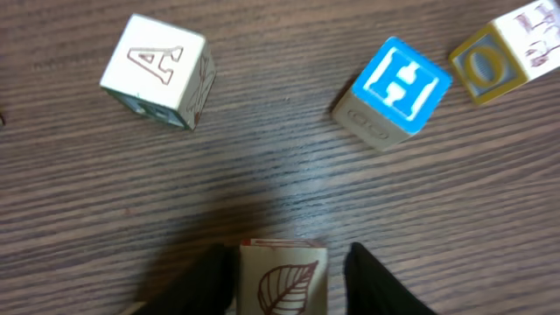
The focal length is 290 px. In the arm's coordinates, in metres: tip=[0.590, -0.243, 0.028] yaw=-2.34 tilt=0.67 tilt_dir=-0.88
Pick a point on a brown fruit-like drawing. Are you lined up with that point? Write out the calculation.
Brown fruit-like drawing: at (283, 294)
Where the gripper would land, going straight down: (278, 259)
Offset right in the image ≈ 0.001 m
Offset up in the image ≈ -0.011 m
Image right, in the arm's axes = (cos(yaw), sin(yaw)) = (cos(-2.34), sin(-2.34)) = (-0.696, -0.718)
Image up, in the arm's axes = (-sin(yaw), cos(yaw)) = (0.718, -0.696)
Move = offset right · image right + offset up · image up = 0.001 · (-0.696, -0.718) + (-0.011) · (0.718, -0.696) = (-0.009, 0.007) m
Goal = tip + move = (0.590, -0.243) + (-0.009, 0.007) = (0.581, -0.236) m
Length of the move = √((-0.009)² + 0.007²) = 0.011 m
Lined up (within 0.02 m)? 0.011 < 0.02, so yes
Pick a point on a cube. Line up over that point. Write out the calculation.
Cube: at (388, 104)
Where the gripper would land, going straight down: (278, 259)
Offset right in the image ≈ 0.040 m
Offset up in the image ≈ 0.055 m
Image right, in the arm's axes = (cos(yaw), sin(yaw)) = (cos(-2.34), sin(-2.34)) = (-0.696, -0.718)
Image up, in the arm's axes = (-sin(yaw), cos(yaw)) = (0.718, -0.696)
Move = offset right · image right + offset up · image up = 0.040 · (-0.696, -0.718) + 0.055 · (0.718, -0.696) = (0.012, -0.067) m
Goal = tip + move = (0.590, -0.243) + (0.012, -0.067) = (0.602, -0.310) m
Length of the move = √(0.012² + (-0.067)²) = 0.068 m
Lined up already (within 0.02 m)? 0.068 ≥ 0.02, so no
